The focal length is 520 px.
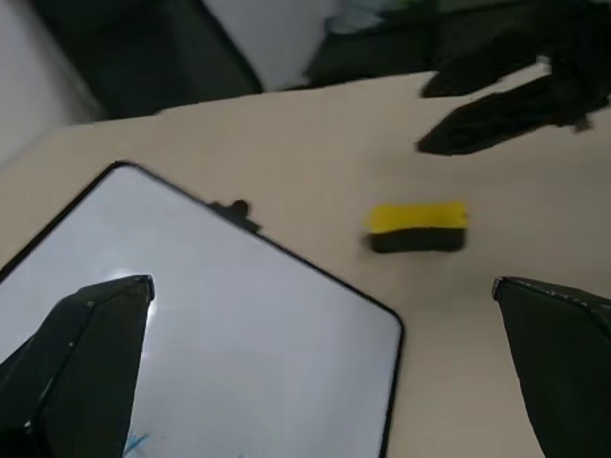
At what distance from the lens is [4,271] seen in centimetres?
23.0

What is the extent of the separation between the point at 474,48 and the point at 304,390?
23.2 cm

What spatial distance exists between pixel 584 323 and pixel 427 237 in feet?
0.977

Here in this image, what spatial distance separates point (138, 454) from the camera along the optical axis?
0.203m

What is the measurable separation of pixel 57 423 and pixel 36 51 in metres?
0.933

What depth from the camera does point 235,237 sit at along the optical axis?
302 millimetres

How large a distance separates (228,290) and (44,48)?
2.543 ft

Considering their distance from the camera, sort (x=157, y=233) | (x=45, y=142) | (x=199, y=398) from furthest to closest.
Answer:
(x=45, y=142) → (x=157, y=233) → (x=199, y=398)

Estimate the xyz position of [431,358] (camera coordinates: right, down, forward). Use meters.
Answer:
(0.073, 0.075, 0.302)

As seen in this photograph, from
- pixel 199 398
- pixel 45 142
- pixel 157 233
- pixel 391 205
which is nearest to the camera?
pixel 199 398

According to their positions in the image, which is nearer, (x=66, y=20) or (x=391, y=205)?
(x=391, y=205)

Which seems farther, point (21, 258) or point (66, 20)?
point (66, 20)

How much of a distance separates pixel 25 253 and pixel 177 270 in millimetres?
73

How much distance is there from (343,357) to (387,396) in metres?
0.032

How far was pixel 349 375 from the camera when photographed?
10.81 inches

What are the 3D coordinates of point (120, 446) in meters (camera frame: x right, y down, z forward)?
(-0.030, 0.035, 0.080)

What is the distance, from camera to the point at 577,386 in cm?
7.7

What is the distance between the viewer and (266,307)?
280 mm

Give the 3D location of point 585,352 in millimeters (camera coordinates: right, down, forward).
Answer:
(40, 18, 76)

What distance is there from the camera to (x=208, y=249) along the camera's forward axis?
0.288m

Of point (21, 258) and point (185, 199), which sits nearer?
point (21, 258)

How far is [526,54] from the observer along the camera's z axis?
0.314 meters

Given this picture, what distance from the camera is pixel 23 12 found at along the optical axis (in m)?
0.815
